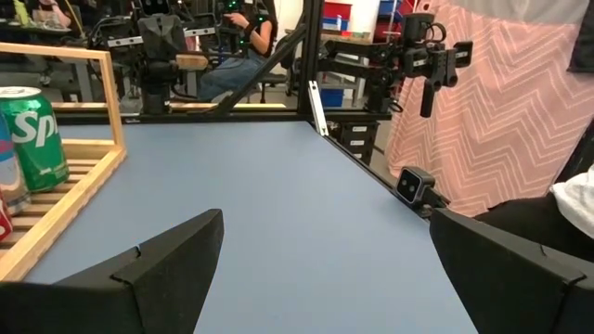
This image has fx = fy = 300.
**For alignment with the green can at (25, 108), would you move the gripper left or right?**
Left.

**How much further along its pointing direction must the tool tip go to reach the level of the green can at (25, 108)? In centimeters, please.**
About 25 centimeters.

